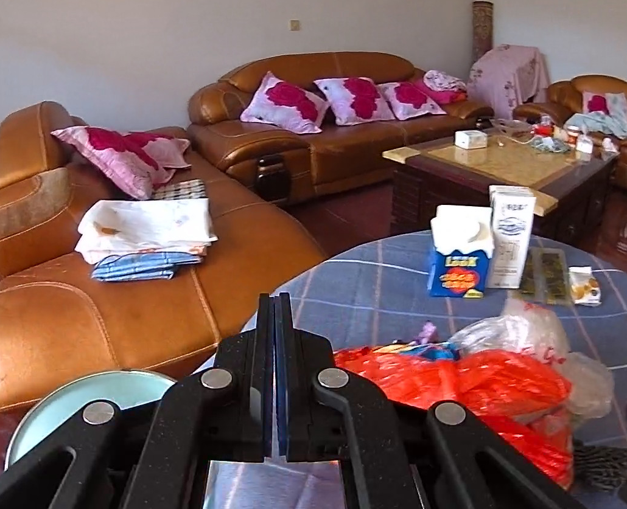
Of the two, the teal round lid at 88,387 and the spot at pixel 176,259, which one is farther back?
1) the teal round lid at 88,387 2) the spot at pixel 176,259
2)
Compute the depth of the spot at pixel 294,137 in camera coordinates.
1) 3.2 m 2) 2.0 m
2)
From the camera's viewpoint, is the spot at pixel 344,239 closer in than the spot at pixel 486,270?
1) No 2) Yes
1)
